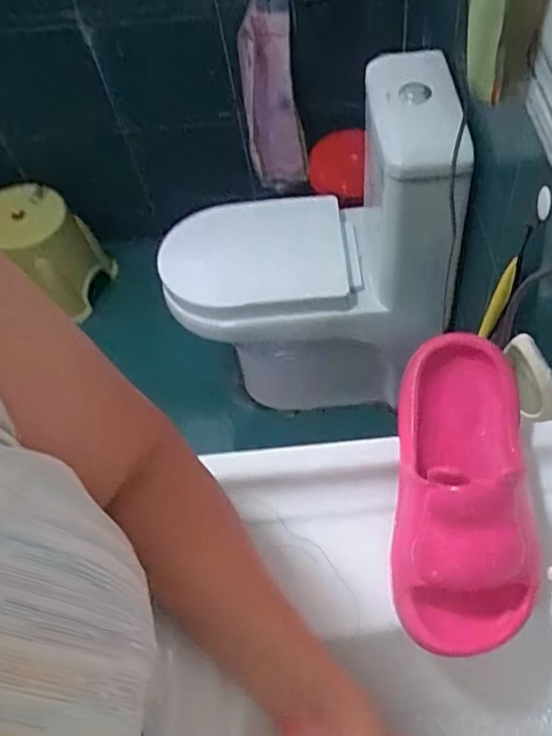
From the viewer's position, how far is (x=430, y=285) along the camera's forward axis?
1524 millimetres

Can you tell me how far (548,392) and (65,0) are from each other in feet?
5.186

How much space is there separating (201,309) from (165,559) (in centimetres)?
106.2

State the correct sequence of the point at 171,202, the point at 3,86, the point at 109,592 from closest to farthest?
the point at 109,592 → the point at 3,86 → the point at 171,202

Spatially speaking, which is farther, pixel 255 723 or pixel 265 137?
pixel 265 137

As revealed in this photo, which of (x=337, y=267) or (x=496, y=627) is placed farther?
(x=337, y=267)

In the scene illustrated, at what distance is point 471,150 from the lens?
1112 mm

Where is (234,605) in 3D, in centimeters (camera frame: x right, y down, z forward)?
(-2.9, 15.8, 36.9)

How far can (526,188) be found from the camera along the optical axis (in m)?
1.041

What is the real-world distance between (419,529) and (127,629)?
0.698 feet

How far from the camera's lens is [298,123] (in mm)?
1892

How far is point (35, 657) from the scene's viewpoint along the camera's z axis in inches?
8.63

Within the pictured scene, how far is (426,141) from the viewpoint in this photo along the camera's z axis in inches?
47.48

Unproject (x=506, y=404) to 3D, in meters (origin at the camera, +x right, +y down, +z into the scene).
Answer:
(0.187, 0.028, 0.446)

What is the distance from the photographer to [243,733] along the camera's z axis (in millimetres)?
393

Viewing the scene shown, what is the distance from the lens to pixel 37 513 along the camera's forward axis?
0.779ft

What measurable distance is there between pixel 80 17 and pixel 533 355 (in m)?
1.532

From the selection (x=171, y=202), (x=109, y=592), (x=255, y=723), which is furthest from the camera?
(x=171, y=202)

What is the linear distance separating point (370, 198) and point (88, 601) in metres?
1.427

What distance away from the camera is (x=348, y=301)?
1370mm

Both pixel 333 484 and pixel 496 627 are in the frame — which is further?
pixel 333 484

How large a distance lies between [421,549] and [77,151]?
1.889 metres

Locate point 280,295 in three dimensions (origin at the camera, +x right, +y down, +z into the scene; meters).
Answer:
(0.021, -0.154, 1.427)
